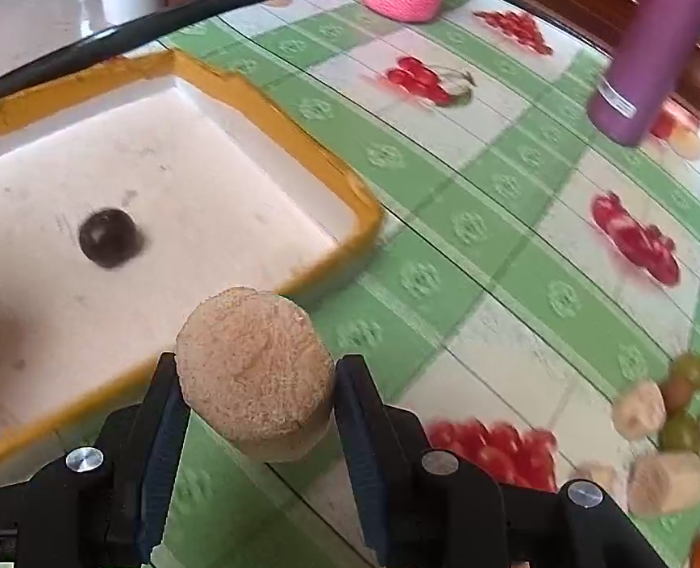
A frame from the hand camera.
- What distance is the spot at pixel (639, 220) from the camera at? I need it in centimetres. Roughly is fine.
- About 33 centimetres
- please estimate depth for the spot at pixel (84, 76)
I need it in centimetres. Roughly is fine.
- About 24 centimetres
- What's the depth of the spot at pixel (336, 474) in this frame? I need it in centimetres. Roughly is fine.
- About 19 centimetres
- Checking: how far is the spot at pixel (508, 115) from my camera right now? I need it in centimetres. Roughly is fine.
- About 36 centimetres
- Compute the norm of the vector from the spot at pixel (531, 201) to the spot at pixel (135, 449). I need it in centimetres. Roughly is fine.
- About 29 centimetres
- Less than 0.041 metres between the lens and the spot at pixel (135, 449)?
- Nope
